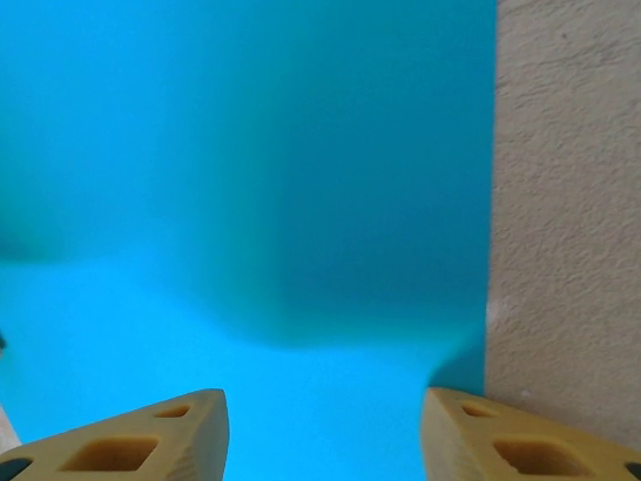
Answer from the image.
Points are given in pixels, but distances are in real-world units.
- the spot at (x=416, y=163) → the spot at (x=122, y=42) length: 5.9 centimeters
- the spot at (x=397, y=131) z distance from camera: 7.1 centimeters
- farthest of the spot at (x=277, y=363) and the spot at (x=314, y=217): the spot at (x=277, y=363)
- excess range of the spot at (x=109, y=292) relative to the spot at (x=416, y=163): 5.3 centimeters
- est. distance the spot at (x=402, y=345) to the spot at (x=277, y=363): 3.2 centimeters
